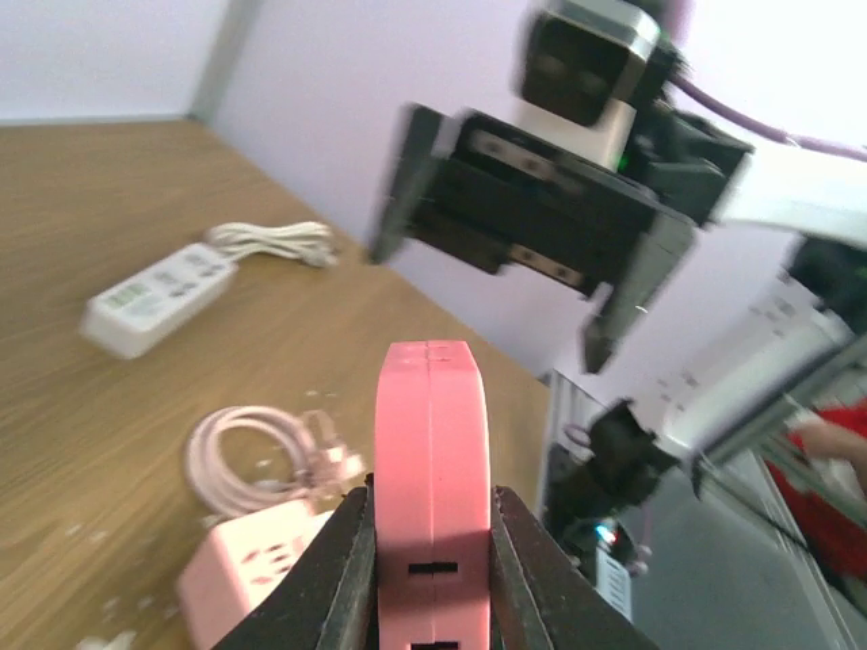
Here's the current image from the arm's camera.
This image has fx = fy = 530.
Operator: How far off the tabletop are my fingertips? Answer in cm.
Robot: 28.1 centimetres
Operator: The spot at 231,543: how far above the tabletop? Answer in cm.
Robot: 8.8 centimetres
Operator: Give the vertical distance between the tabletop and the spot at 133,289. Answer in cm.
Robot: 3.0 centimetres
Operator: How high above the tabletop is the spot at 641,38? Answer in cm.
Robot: 37.7 centimetres
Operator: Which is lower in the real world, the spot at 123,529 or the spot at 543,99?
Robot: the spot at 123,529
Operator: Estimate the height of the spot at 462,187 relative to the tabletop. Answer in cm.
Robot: 28.6 centimetres
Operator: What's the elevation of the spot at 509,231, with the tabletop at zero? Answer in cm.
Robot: 28.2 centimetres
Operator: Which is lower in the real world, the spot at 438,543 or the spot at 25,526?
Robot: the spot at 25,526
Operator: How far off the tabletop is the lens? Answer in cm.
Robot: 34.8 centimetres
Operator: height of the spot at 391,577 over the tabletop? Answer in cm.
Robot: 28.6 centimetres
